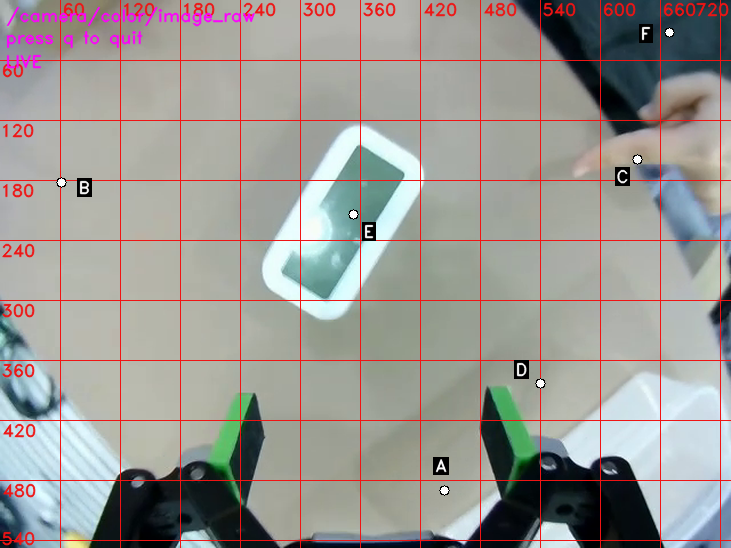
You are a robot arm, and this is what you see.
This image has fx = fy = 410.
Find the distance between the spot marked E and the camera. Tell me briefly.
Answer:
Somewhere near 29.2 cm.
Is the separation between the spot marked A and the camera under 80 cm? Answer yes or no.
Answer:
Yes.
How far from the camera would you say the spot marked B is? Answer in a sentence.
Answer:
The camera is 31.7 cm from the spot marked B.
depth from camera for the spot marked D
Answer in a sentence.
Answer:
Its depth is about 36.6 cm.
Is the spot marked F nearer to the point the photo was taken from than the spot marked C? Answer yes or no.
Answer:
No.
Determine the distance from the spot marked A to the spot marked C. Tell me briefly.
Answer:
34.4 cm
